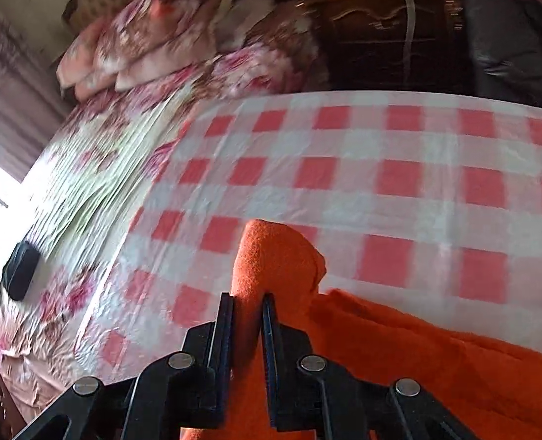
* **estimated depth of the spot at [196, 142]:** 57.1 centimeters
* **the spot at [219, 160] camera depth:** 51.1 centimeters
* **checkered cloth pixel:** [418, 178]
